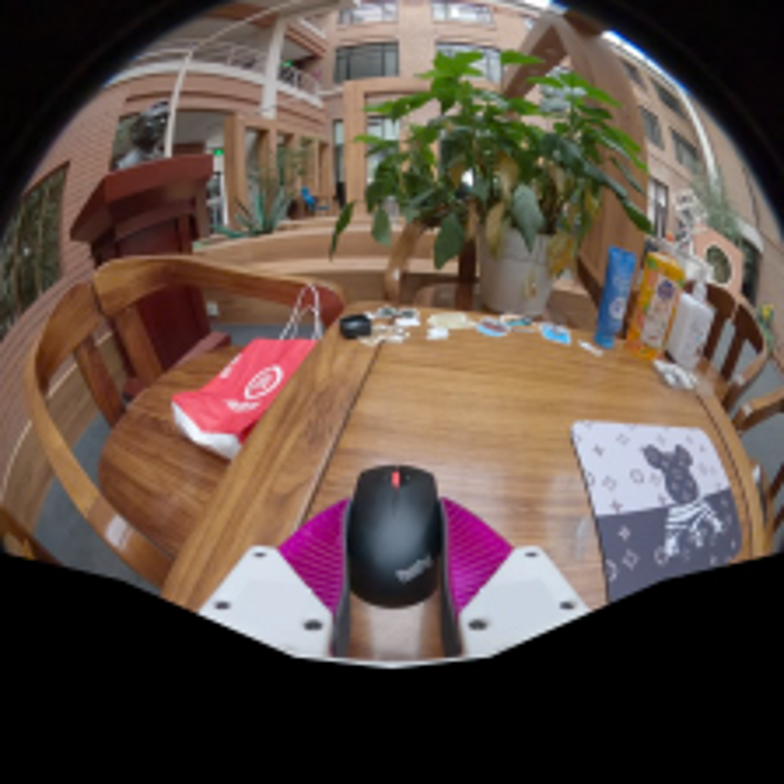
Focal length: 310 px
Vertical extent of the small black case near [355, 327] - 2.0 cm
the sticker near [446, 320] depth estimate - 44.3 cm
